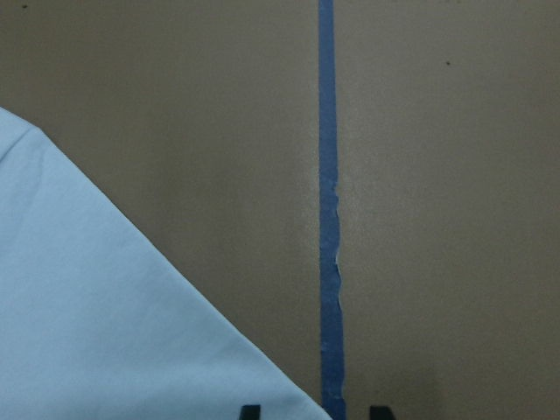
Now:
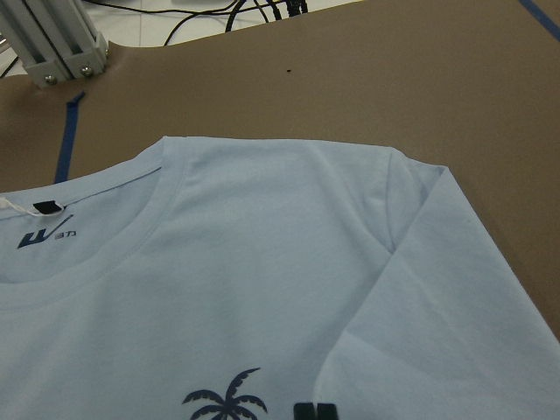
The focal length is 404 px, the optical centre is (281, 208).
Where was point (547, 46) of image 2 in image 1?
[304, 47]
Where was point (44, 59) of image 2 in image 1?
out of view
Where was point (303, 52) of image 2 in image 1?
out of view
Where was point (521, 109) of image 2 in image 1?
[214, 117]
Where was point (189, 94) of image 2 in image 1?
out of view
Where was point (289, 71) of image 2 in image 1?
[28, 7]
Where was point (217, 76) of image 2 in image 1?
out of view
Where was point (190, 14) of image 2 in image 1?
out of view
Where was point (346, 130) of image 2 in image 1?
[27, 94]
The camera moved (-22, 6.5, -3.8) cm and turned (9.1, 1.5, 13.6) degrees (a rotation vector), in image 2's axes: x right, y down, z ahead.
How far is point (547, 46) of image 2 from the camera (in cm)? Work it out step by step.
In image 1: (304, 47)
Lens distortion: small
With the camera's turn undone = (304, 47) rotated by (-9.1, -1.5, -13.6) degrees = (263, 117)
Shift in x = 263 − 547 = -284 px
Pixels from centre = 263 − 281 = -18 px
Depth = (focal length × move right − pixels from centre × move ahead) ÷ shift = (404 × (-22) − (-18) × (-3.8)) ÷ (-284) = (-8888 − 68.4) ÷ (-284) = -8956.4 ÷ (-284) = 31.5 cm
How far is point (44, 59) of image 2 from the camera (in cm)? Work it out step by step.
In image 1: out of view, so can't triangulate
Estimated depth ≈ 34.7 cm
